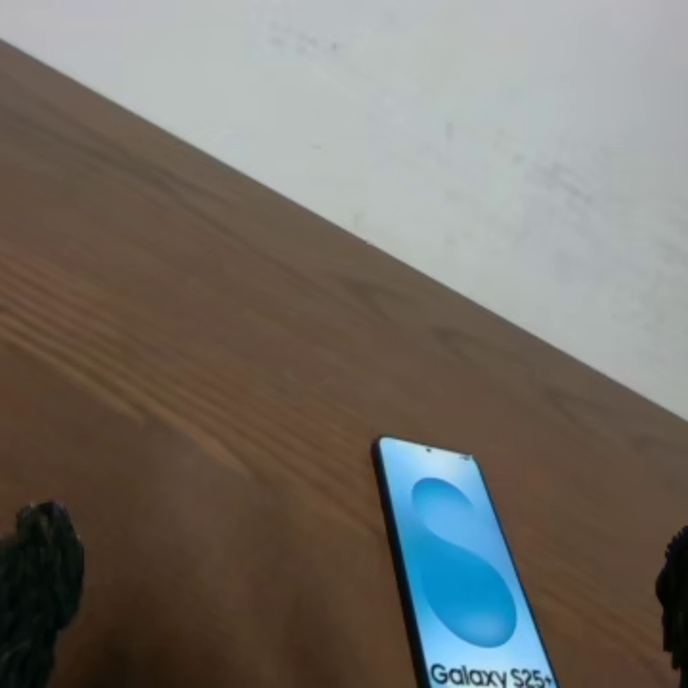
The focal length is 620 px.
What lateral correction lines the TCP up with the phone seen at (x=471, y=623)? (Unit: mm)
Right by 48 mm.
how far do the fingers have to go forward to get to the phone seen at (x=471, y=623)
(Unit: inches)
5.4 in.
